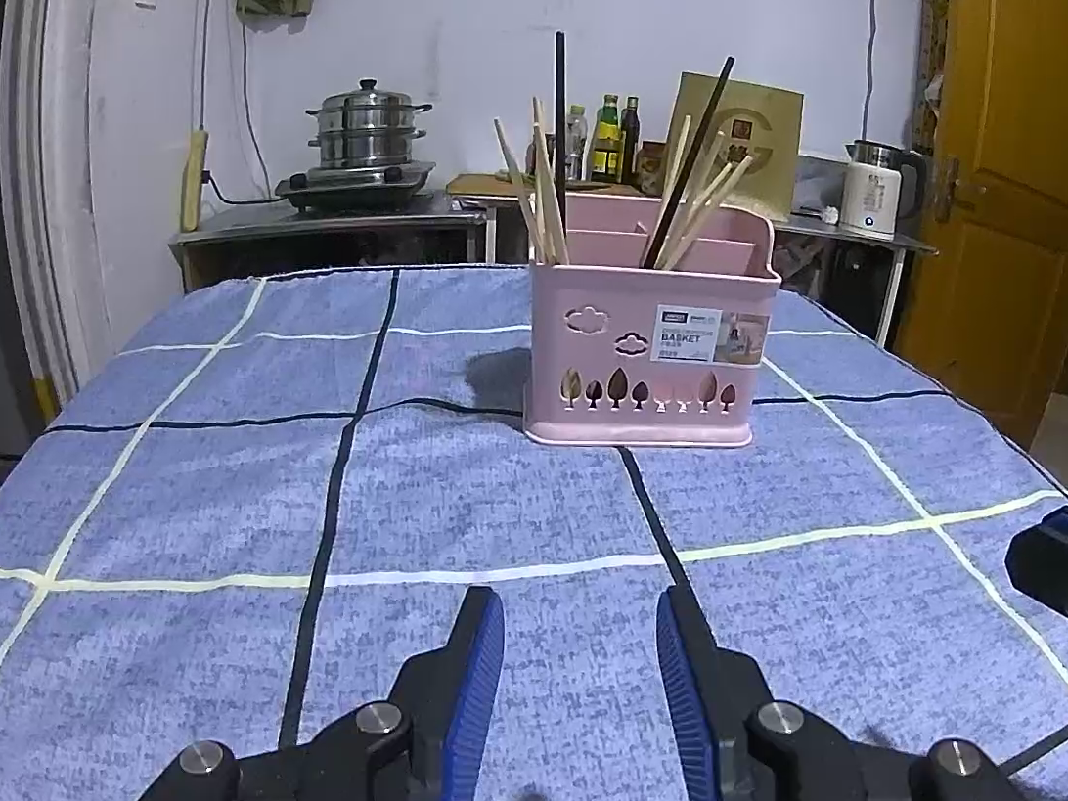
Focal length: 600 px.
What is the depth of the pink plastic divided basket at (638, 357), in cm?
35.2
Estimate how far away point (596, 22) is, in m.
1.365
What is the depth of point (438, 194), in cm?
133.4
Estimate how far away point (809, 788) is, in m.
0.063
